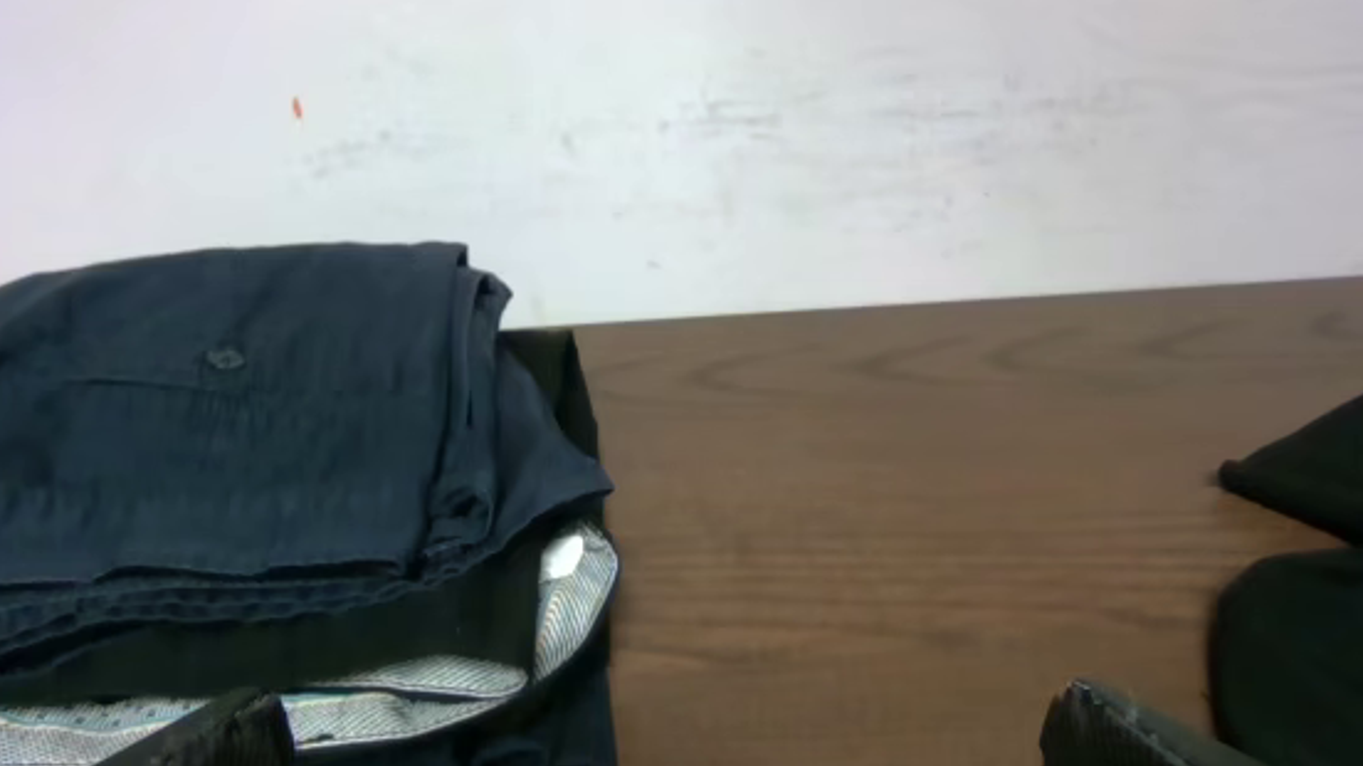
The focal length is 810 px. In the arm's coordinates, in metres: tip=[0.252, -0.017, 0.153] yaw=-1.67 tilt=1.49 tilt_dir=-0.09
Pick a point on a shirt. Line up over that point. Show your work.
Shirt: pixel (1356, 638)
Going straight down, the gripper lands: below the image
Gap right in the image ≈ 0.263 m
Gap up in the image ≈ 0.162 m
Image right, in the arm's axes = (cos(yaw), sin(yaw)) = (cos(-1.67), sin(-1.67)) = (-0.099, -0.995)
Image up, in the arm's axes = (-sin(yaw), cos(yaw)) = (0.995, -0.099)
Move = gap right · image right + gap up · image up = 0.263 · (-0.099, -0.995) + 0.162 · (0.995, -0.099) = (0.135, -0.278) m
New position = tip + move = (0.252, -0.017) + (0.135, -0.278) = (0.387, -0.295) m
Distance to move = √(0.135² + (-0.278)²) = 0.309 m
Lined up before the move (within 0.02 m)? 0.309 ≥ 0.02, so no
